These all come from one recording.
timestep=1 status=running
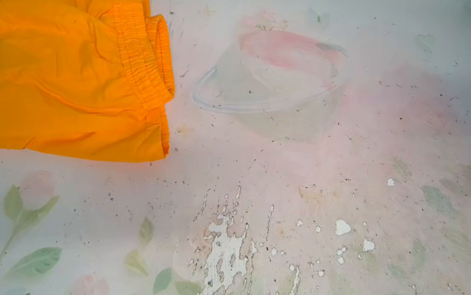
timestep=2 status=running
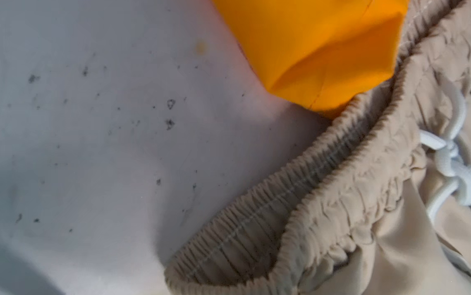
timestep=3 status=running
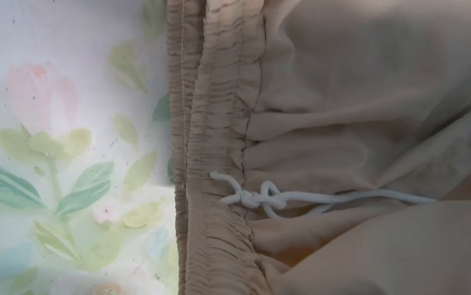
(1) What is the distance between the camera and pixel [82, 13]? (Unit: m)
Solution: approximately 0.148 metres
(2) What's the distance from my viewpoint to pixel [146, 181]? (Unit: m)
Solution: approximately 0.208 metres
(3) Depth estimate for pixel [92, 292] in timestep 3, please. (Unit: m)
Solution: approximately 0.236 metres
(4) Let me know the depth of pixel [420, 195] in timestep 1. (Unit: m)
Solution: approximately 0.414 metres
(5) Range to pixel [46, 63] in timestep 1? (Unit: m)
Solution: approximately 0.311 metres
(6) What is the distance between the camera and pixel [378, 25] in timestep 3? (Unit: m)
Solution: approximately 0.206 metres
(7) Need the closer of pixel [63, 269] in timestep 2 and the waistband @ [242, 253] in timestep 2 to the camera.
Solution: pixel [63, 269] in timestep 2
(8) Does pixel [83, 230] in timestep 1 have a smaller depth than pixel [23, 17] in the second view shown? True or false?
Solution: false
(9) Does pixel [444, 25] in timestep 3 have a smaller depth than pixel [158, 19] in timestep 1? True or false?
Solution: true
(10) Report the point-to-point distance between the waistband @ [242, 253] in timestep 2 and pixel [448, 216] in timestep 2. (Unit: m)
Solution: approximately 0.152 metres
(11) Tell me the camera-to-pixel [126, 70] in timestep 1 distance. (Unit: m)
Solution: approximately 0.332 metres
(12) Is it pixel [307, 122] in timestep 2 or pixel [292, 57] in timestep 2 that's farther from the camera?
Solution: pixel [307, 122] in timestep 2
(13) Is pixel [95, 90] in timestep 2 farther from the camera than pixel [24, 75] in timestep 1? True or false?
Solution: false
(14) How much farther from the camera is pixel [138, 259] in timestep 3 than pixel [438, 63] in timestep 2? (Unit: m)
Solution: 0.076 metres
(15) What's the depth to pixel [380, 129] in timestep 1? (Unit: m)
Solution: approximately 0.445 metres
